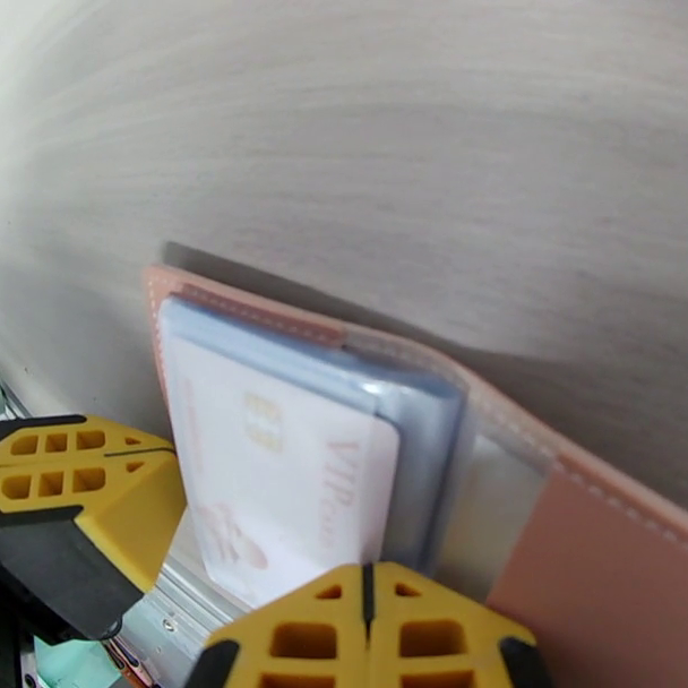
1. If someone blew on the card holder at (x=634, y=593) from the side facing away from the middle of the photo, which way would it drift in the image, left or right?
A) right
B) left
B
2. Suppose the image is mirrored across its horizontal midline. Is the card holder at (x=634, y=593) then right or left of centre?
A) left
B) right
B
